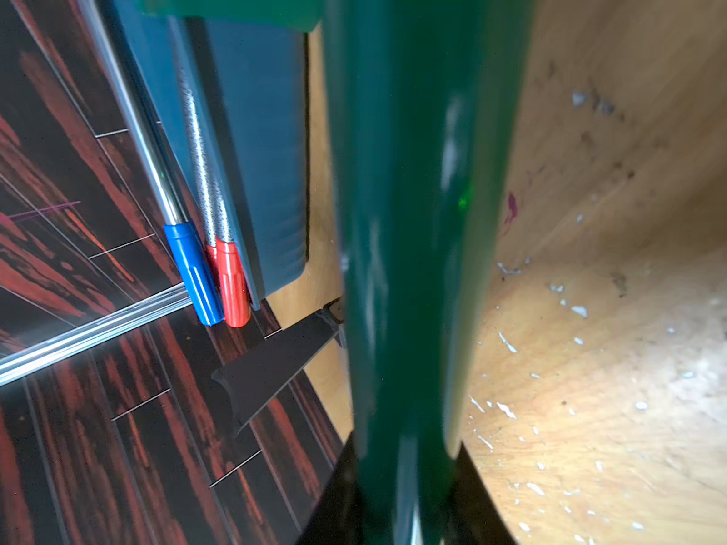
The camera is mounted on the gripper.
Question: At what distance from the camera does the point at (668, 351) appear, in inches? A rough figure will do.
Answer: 3 inches

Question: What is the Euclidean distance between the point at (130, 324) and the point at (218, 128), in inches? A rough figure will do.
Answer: 33 inches

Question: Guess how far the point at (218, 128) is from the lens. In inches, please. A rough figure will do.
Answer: 7 inches

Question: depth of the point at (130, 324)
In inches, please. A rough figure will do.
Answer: 33 inches

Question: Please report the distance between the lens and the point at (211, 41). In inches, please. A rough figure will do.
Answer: 6 inches

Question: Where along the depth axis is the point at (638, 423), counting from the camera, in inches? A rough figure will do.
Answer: 4 inches

